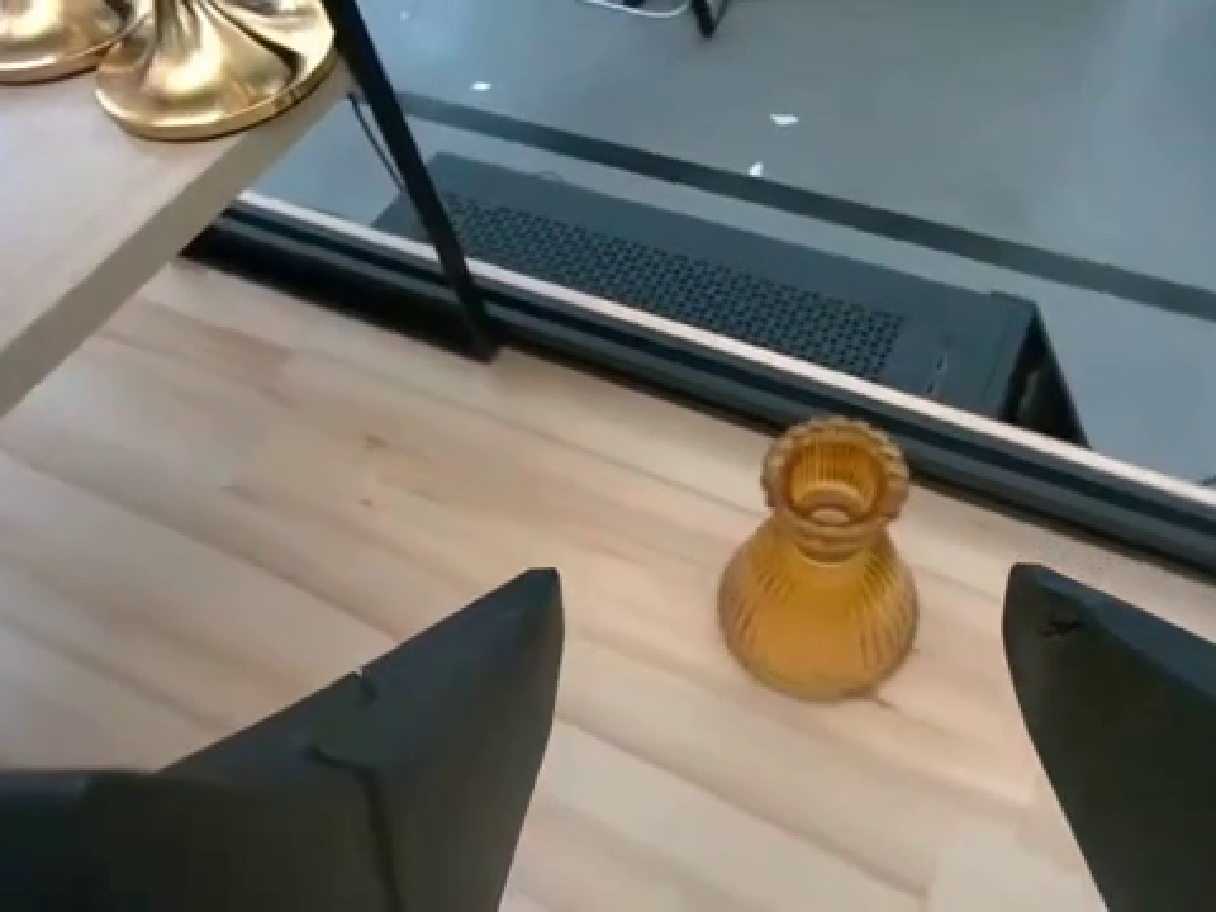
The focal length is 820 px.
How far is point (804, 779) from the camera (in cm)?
26.2
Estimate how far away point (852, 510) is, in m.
0.225
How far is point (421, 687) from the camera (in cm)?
7.0
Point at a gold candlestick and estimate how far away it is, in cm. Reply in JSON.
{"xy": [219, 62], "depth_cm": 22.1}
